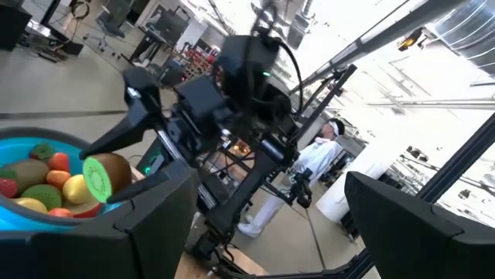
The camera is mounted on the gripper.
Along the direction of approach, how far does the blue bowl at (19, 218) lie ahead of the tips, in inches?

Looks like 5.3 inches.

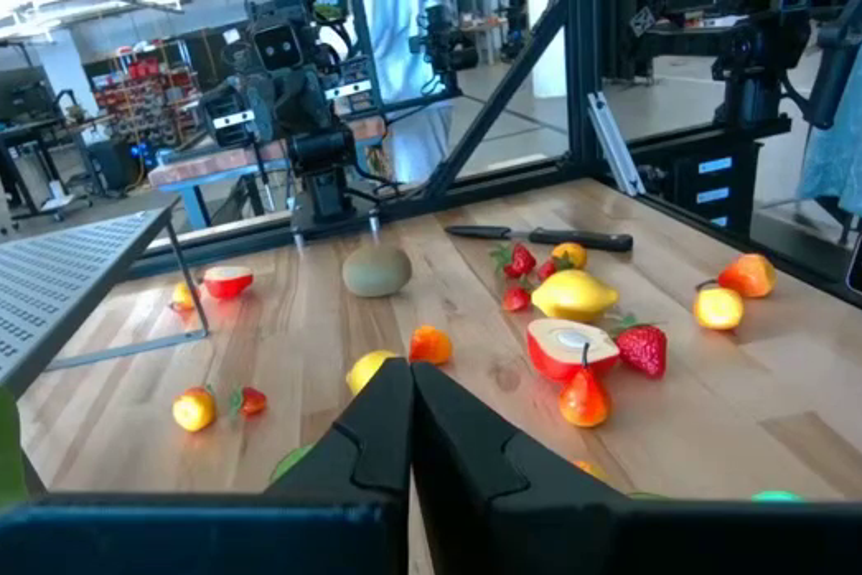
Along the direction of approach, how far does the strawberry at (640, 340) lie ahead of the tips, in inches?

Looks like 8.9 inches.

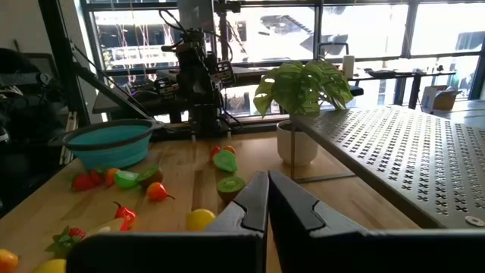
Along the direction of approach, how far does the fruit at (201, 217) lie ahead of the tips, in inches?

Looks like 7.0 inches.

